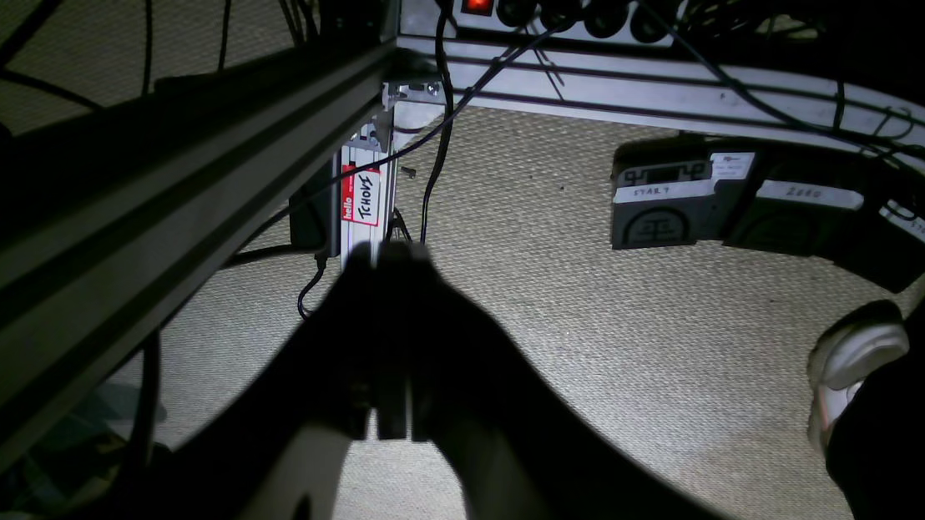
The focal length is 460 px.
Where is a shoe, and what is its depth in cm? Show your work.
Pixel: (855, 351)
Opposite edges: (810, 412), (895, 304)
Size in pixels = √((895 − 810)² + (412 − 304)²) = 137 px
Physical size ≈ 18.0 cm
Distance = focal length × physical size ÷ size in pixels = 460 × 18.0 ÷ 137 = 60.4 cm
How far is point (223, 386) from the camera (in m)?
0.993
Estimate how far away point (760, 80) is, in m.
0.416
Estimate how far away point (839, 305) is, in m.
0.572
